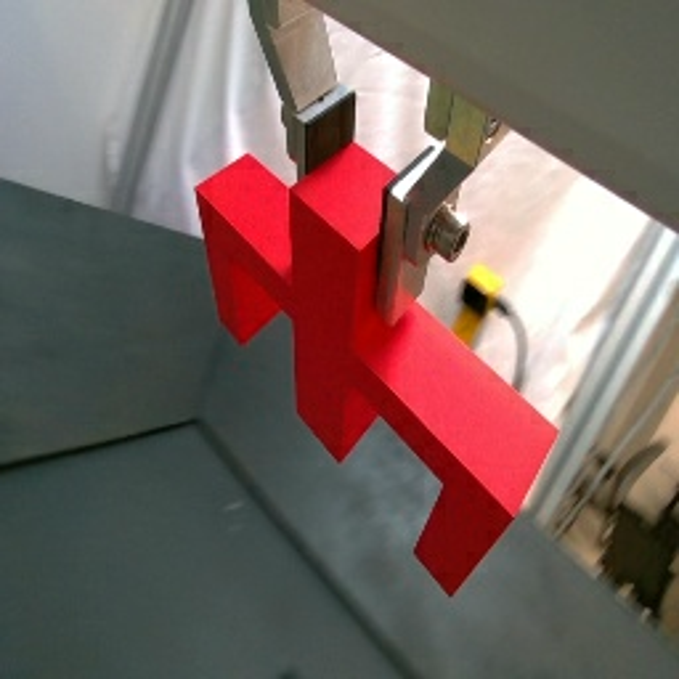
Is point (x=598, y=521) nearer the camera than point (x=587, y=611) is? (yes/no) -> No
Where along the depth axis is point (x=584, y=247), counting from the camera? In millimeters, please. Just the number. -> 533
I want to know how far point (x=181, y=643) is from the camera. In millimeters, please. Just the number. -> 341
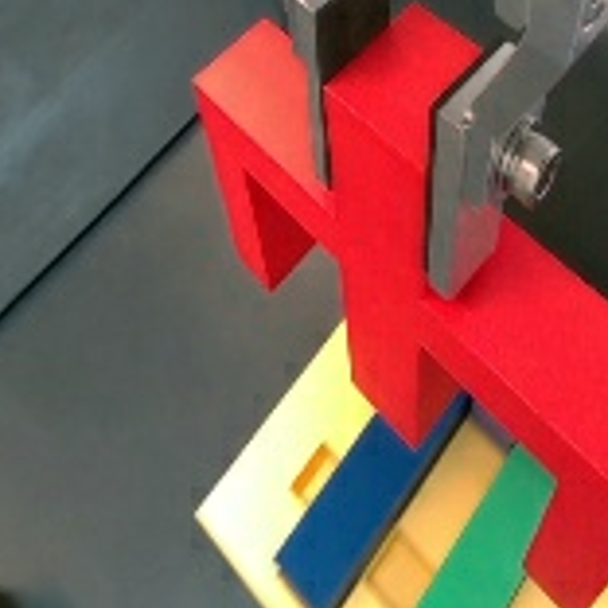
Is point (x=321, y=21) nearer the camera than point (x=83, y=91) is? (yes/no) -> Yes
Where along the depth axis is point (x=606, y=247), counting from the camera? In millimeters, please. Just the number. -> 430
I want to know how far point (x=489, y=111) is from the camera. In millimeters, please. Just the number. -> 107
